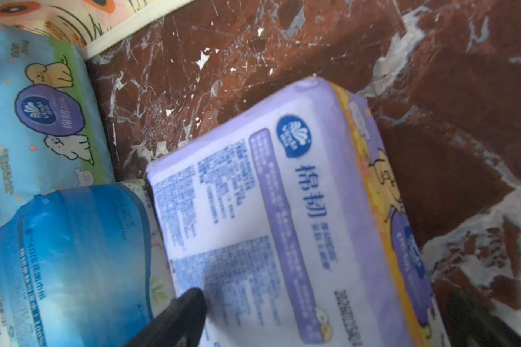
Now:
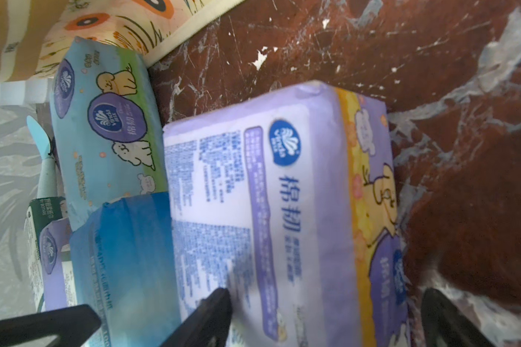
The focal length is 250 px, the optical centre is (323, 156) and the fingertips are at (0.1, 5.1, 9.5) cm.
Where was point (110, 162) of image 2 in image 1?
[41, 156]
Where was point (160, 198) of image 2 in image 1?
[101, 190]
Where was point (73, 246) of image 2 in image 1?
out of view
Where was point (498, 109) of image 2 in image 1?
[386, 108]
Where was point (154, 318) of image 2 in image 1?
[93, 304]
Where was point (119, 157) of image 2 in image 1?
[52, 151]
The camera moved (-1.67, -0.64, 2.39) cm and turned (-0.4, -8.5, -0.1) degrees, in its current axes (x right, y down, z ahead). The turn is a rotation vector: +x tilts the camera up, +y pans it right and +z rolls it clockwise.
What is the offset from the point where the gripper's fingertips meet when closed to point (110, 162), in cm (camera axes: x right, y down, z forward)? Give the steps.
Match in image 1: (41, 156)
Lens distortion: small
With the camera's turn undone = (41, 156) rotated by (0.4, 8.5, 0.1) degrees = (114, 154)
Disparity in y = 154 - 162 = -8 px, too small to triangulate
Depth by eye ~ 19.1 cm
Right of the camera = (x - centre x) * depth / focal length = (110 - 323) * 19.1 / 250 = -16.3 cm
Down from the camera = (y - centre y) * depth / focal length = (162 - 156) * 19.1 / 250 = 0.5 cm
Offset = (right, down, depth) - fingertips = (-16.3, 0.5, 19.1) - (0.1, 5.1, 9.5) = (-16.4, -4.6, 9.6) cm
Between the fingers? no
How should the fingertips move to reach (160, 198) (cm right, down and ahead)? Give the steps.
Match in image 1: (101, 190)
Lens distortion: small, but non-square pixels can throw off triangulation
Depth by eye ~ 17.7 cm
Right of the camera ~ -11.5 cm
Down from the camera ~ 2.8 cm
Offset = (right, down, depth) - fingertips = (-11.5, 2.8, 17.7) - (0.1, 5.1, 9.5) = (-11.6, -2.3, 8.2) cm
Between the fingers? no
